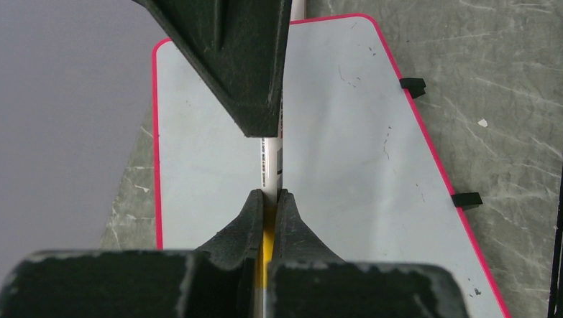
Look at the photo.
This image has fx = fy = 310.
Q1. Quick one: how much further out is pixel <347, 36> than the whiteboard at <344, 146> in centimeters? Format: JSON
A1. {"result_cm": 7.3}

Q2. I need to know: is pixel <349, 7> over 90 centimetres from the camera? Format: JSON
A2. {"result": false}

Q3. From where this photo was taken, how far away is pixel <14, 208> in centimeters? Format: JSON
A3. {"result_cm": 52.0}

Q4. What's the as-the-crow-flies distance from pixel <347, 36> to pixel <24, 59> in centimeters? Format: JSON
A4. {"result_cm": 51.4}

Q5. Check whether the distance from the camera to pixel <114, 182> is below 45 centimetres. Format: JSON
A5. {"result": false}

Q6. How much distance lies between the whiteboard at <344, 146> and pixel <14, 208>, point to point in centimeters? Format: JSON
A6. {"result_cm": 55.2}

